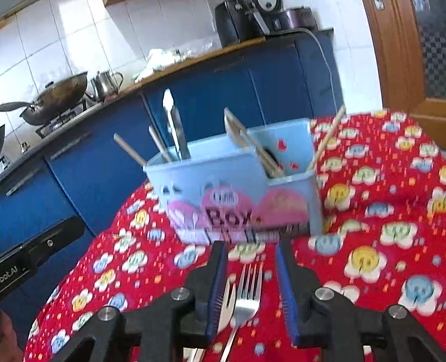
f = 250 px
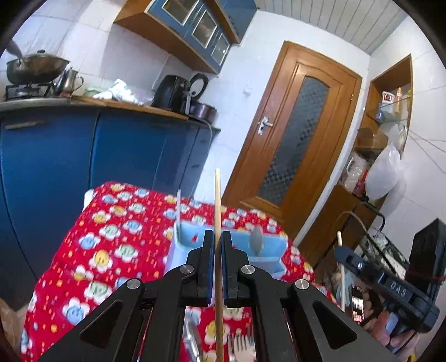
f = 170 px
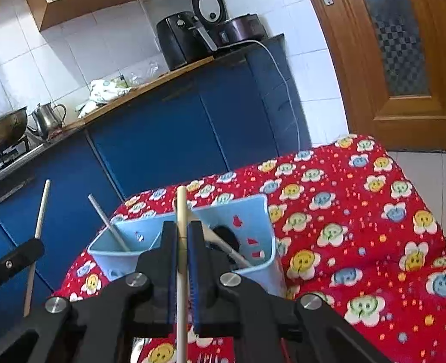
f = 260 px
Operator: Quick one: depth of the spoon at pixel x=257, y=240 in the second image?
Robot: 23.5 cm
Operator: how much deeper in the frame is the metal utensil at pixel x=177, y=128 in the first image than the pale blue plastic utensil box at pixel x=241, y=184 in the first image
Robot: 6.8 cm
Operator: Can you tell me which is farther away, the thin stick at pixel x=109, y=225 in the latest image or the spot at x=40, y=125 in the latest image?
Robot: the spot at x=40, y=125 in the latest image
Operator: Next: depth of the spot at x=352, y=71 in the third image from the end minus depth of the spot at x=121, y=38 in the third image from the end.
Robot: 23.2 cm
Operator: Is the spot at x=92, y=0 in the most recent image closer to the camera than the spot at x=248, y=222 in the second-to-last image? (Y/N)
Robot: N
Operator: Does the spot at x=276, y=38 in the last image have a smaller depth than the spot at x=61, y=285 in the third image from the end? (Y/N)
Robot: N
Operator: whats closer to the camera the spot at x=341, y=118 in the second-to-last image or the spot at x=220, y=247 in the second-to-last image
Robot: the spot at x=220, y=247 in the second-to-last image
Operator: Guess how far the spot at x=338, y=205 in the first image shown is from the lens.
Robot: 27.7 cm
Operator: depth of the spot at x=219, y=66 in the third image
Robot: 106.4 cm
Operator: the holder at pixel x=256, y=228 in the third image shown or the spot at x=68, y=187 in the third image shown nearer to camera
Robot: the holder at pixel x=256, y=228 in the third image shown
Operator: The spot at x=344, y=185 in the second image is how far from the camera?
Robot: 110.3 cm
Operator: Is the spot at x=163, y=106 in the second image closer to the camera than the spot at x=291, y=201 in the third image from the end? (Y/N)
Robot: N
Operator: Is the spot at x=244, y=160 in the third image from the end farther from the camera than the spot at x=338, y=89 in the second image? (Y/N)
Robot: N
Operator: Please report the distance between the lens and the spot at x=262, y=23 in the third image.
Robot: 138.8 cm
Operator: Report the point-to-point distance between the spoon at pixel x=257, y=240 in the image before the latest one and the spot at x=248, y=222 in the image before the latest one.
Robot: 28.9 cm
